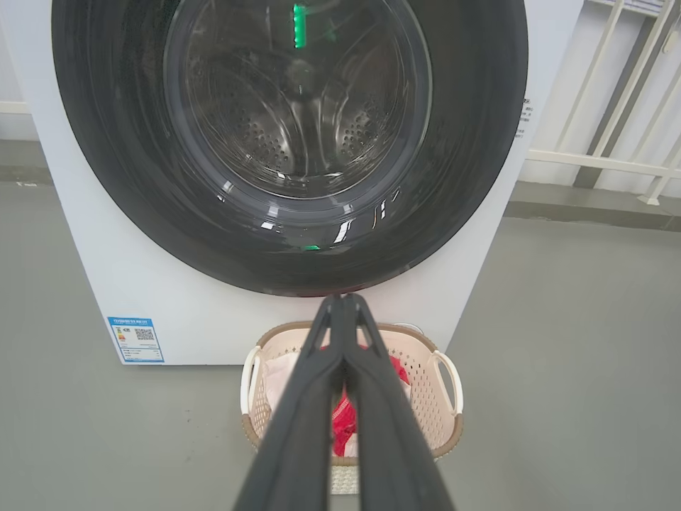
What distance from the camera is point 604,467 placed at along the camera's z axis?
534mm

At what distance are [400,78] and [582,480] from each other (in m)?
0.64

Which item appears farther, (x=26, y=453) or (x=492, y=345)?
(x=492, y=345)

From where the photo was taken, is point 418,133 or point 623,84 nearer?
point 418,133

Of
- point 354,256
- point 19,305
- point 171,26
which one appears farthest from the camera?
point 19,305

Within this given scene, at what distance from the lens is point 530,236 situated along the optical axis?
3.950 ft

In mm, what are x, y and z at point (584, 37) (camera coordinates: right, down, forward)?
(857, -768, 1151)

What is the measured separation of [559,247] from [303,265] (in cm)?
106.6

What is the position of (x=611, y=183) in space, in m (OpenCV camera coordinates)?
(1.249, -0.331, 1.543)

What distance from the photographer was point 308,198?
47.3 centimetres

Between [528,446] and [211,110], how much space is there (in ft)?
2.23

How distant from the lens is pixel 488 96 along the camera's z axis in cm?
35.2

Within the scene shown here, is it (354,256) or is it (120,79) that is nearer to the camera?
(120,79)

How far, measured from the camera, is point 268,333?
520 mm

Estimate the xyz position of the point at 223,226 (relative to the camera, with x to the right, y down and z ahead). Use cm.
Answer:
(-14.5, -3.5, 42.9)

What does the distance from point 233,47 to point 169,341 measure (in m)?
0.44

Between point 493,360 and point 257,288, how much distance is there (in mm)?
510

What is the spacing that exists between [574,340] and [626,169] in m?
1.08

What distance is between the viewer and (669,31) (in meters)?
1.19

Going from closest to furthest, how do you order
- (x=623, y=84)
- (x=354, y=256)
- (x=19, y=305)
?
(x=354, y=256) < (x=19, y=305) < (x=623, y=84)

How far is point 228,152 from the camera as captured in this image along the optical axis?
0.43m

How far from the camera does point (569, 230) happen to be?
129.6 cm

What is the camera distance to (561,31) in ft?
1.17
